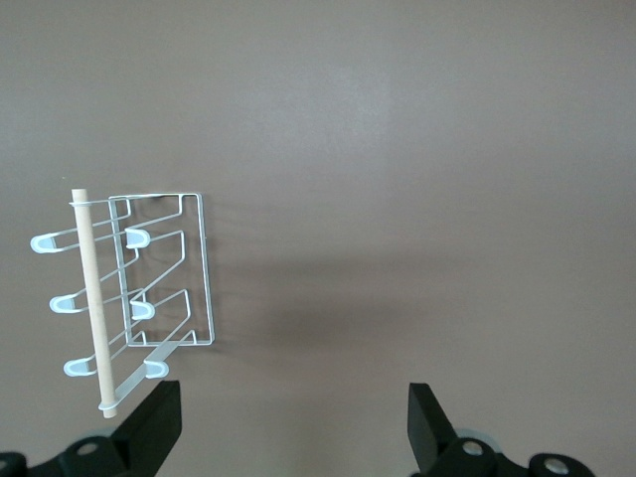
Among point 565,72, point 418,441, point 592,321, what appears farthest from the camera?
point 592,321

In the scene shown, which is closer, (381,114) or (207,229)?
(381,114)

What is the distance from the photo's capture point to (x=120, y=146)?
540 mm

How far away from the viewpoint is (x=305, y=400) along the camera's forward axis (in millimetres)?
601

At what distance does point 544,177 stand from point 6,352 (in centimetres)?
85.1

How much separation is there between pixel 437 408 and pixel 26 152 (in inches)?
25.64

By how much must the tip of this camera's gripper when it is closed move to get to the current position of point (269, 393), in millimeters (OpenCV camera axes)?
(-70, 173, 436)

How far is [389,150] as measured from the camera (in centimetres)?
52.7

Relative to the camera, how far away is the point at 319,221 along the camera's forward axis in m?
0.55

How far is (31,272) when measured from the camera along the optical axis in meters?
0.58

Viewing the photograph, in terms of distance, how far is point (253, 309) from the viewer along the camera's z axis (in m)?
0.58

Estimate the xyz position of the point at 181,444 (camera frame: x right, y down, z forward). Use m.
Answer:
(-0.228, 0.329, 0.623)

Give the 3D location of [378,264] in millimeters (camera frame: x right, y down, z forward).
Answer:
(82, 32, 556)

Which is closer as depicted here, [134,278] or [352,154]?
[352,154]

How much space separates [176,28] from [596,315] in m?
0.71

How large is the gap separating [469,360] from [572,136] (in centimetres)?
34.6

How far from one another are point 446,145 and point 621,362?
418mm

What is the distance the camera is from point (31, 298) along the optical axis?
23.14 inches

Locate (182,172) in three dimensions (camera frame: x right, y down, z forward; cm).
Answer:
(-19.6, -10.0, 54.3)

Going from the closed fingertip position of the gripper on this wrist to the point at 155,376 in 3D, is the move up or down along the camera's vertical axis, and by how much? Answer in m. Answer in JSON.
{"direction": "down", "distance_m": 0.088}

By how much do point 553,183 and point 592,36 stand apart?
0.620 ft

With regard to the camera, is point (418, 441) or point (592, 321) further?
point (592, 321)

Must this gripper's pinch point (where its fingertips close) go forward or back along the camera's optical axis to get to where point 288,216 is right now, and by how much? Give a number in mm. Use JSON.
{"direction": "forward", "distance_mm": 384}

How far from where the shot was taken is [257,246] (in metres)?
0.56

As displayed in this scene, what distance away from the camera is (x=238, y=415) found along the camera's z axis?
61.0cm

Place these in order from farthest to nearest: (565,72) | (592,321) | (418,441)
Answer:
(592,321)
(565,72)
(418,441)

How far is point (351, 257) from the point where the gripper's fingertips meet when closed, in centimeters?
39.7
